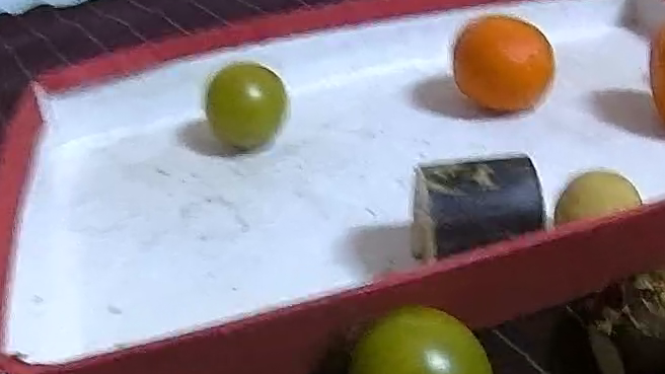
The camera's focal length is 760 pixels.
Q1. Seen from the reverse side of a transparent slide of this photo, which side of the dark cylinder at <473, 204> is the small green fruit at <244, 106> on: right or left?
A1. right

Q2. Viewed upside down, would the small green fruit at <244, 106> look lower in the photo than the yellow fruit at <597, 198>?
A2. yes

Q3. Someone ordered these by distance from the lens, farthest first: the dark cylinder at <473, 204>, then the small green fruit at <244, 106>. Is that correct or wrong?
A3. wrong

Q4. Shifting my gaze from the yellow fruit at <597, 198> to the small green fruit at <244, 106> in this shot, do my eyes move left or right?
A4. left

Q5. If a second camera were placed far out along the first camera's view direction, facing back at it, which object would it see as closer, the dark cylinder at <473, 204> or the small green fruit at <244, 106>?
A5. the small green fruit

Q6. If this photo were printed on thin paper and viewed through the back against a light, would the yellow fruit at <597, 198> appear to the right or left of the dark cylinder at <473, 204>?
A6. left

